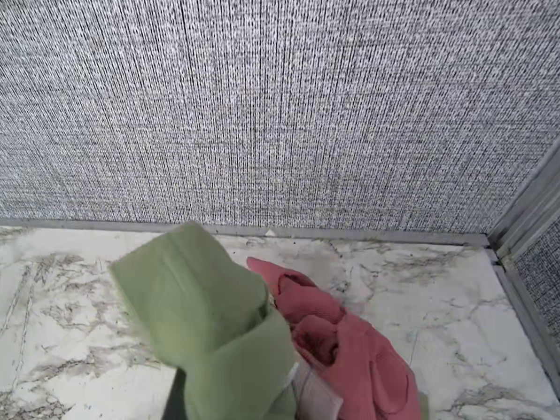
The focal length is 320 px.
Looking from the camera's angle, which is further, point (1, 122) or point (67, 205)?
point (67, 205)

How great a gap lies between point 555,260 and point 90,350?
679 millimetres

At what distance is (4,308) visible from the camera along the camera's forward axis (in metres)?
0.441

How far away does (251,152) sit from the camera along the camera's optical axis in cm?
49.8

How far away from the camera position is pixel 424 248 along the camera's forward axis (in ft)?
1.877

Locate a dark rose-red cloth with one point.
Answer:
[360,371]

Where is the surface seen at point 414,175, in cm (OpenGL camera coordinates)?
(19.6, 5.1, -53.5)

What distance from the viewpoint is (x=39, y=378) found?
0.387m

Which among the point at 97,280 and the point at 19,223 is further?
the point at 19,223

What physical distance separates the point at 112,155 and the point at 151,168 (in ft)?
0.231

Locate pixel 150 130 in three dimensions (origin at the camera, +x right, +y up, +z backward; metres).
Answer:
(-0.202, 0.117, -0.460)

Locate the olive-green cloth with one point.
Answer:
(208,317)

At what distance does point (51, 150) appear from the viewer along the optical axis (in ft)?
1.558

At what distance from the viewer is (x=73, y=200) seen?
555mm

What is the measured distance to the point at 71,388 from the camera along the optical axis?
38.6 cm

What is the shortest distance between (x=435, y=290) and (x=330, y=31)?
0.374 metres

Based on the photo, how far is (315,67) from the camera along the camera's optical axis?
0.410 metres

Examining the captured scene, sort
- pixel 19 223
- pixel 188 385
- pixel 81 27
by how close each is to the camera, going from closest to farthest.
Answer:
1. pixel 188 385
2. pixel 81 27
3. pixel 19 223

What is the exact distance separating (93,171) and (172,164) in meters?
0.153
